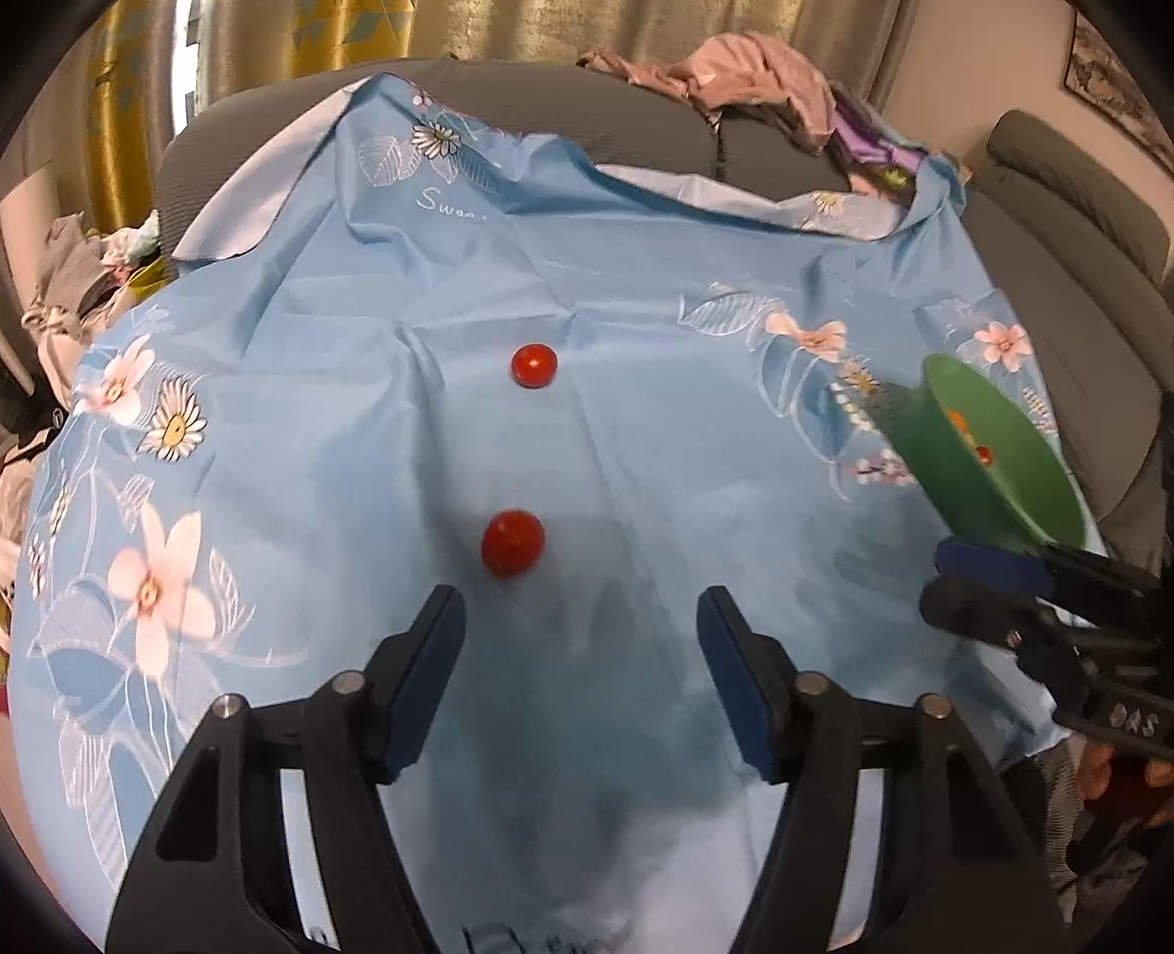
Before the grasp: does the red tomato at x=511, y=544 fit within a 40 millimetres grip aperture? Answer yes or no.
yes
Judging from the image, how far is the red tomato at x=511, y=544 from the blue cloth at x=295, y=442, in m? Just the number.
0.136
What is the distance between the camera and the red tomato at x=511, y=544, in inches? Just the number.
7.1
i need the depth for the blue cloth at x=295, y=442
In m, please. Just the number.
0.203
